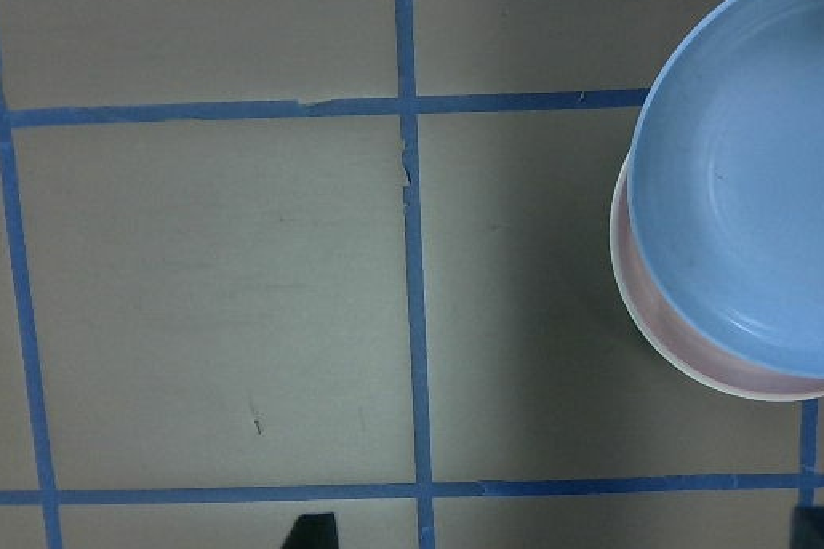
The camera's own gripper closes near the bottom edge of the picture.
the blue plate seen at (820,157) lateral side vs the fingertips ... right
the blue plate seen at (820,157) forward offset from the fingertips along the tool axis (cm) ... 23
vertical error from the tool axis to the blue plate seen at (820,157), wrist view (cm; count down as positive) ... -9
